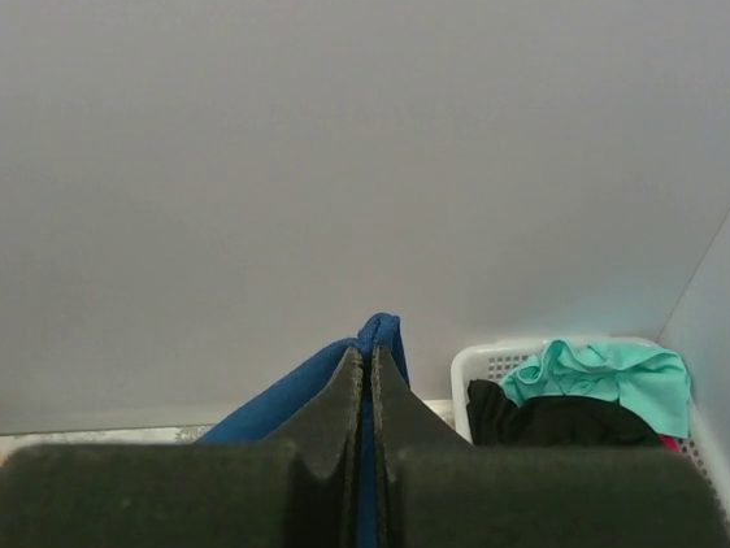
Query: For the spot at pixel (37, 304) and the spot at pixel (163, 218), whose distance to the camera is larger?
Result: The spot at pixel (37, 304)
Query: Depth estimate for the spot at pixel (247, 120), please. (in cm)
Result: Approx. 42.9 cm
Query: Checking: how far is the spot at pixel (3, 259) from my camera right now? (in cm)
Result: Approx. 53.8 cm
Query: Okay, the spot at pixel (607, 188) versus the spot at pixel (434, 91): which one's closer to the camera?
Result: The spot at pixel (434, 91)
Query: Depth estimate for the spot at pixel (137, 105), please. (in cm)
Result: Approx. 42.1 cm
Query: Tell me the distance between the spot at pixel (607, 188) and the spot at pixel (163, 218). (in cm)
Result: Approx. 42.4 cm
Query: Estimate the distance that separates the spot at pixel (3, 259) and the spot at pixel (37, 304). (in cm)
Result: Approx. 7.0 cm
